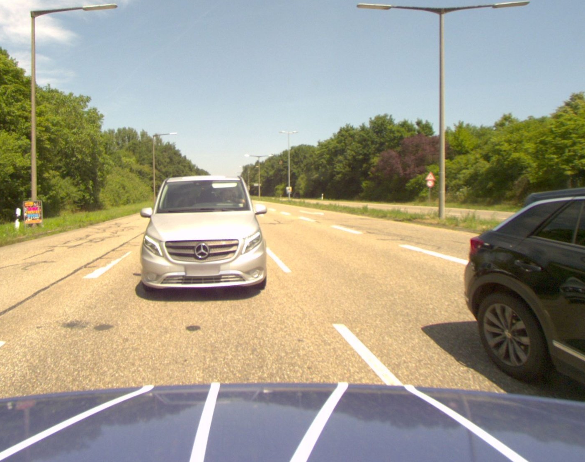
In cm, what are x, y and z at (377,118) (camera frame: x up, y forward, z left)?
(1759, 6101, -1245)

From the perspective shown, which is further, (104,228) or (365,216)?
(365,216)

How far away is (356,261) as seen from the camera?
30.3 feet

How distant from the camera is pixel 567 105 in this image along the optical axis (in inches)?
1820

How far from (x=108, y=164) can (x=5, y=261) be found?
92.3ft

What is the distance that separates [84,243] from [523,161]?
110ft

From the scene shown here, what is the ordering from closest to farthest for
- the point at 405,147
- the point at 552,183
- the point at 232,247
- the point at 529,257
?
the point at 529,257 → the point at 232,247 → the point at 552,183 → the point at 405,147

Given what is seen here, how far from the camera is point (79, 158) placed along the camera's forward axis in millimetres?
31354

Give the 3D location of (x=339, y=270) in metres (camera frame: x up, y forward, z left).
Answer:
(-0.79, 8.16, -0.84)

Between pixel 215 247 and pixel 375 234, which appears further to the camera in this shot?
pixel 375 234

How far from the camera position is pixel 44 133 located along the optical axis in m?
19.7

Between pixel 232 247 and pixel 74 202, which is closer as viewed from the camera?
pixel 232 247

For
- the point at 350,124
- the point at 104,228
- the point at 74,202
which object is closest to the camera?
the point at 104,228

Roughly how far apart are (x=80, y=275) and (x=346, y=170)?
61315 mm

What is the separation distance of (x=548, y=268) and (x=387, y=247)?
8.14 m

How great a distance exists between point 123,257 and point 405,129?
4679 centimetres

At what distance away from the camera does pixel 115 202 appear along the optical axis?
41074mm

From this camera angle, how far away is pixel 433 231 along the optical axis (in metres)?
15.6

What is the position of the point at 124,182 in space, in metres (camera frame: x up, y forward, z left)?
(6.40, 47.44, 22.97)

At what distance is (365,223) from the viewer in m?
19.1

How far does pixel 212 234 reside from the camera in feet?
17.4

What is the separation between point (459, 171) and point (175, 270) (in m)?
42.8

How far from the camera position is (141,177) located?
63.5 metres
